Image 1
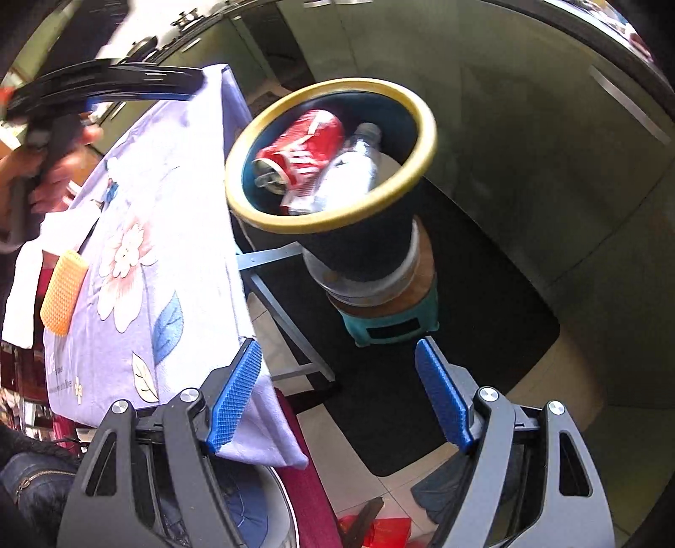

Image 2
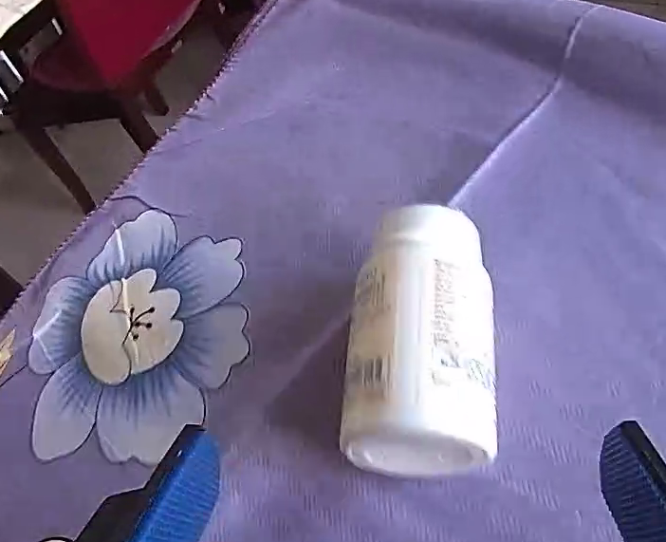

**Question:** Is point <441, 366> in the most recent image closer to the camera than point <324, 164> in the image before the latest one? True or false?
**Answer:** true

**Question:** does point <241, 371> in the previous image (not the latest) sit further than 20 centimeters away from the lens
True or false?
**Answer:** false

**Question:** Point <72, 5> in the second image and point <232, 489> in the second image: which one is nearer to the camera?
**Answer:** point <232, 489> in the second image

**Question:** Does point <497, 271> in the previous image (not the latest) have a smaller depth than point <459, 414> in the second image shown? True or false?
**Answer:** false

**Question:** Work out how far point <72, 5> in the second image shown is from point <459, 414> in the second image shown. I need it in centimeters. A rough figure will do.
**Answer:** approximately 108 centimeters

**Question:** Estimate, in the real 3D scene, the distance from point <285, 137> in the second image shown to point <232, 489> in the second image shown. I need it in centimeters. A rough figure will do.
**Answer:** approximately 19 centimeters

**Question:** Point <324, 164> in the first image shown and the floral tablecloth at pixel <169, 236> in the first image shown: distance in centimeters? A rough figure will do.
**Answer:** approximately 19 centimeters

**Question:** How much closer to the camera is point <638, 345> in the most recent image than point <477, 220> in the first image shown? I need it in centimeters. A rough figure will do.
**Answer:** 55 centimeters

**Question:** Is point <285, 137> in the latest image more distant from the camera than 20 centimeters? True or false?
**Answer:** true

